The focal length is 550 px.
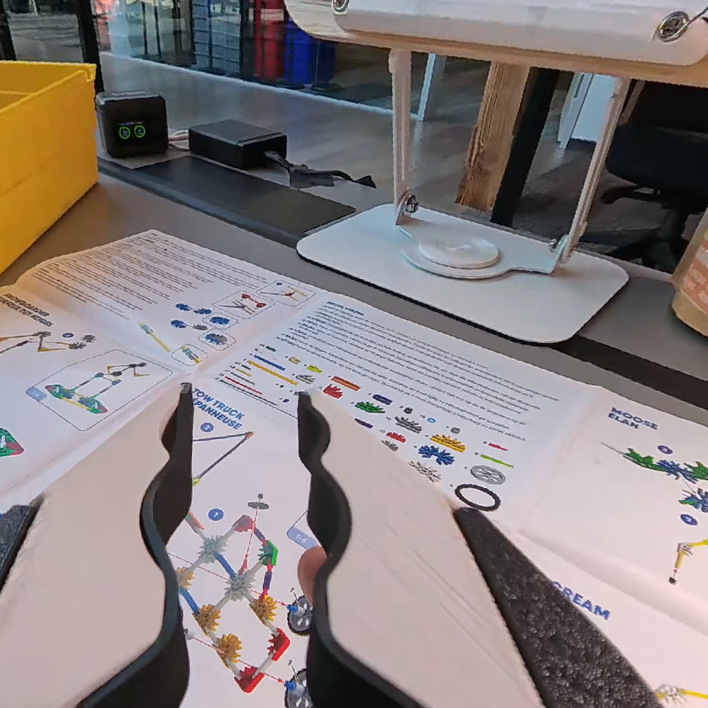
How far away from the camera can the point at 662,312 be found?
0.449m

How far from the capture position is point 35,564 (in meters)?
0.071

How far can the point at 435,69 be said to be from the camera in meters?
4.111

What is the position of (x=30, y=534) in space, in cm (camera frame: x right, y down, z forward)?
(-5.2, 2.9, 7.7)

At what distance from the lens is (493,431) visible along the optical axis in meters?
0.307

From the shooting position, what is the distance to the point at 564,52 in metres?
0.356

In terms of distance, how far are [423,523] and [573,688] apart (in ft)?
0.106

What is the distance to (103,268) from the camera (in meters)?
0.418

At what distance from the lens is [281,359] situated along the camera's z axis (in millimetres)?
341

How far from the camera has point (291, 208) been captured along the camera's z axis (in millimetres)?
567

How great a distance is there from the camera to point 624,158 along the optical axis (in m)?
1.885

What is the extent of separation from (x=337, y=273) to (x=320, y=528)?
36.2cm

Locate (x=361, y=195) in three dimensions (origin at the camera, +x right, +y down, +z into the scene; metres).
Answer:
(-0.002, -0.155, 0.615)

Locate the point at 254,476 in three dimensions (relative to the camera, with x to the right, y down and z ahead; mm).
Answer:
(-49, 59, 253)
